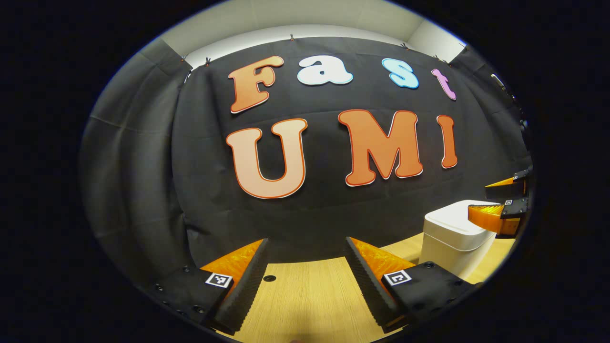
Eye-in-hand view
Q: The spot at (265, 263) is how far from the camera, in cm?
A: 11 centimeters
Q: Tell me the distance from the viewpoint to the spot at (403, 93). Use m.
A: 0.48 meters
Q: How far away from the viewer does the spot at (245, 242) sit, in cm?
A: 53 centimeters
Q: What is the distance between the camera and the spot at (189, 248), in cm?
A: 36 centimeters
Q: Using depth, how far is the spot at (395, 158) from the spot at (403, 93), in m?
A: 0.35 meters
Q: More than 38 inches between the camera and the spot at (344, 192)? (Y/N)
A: N
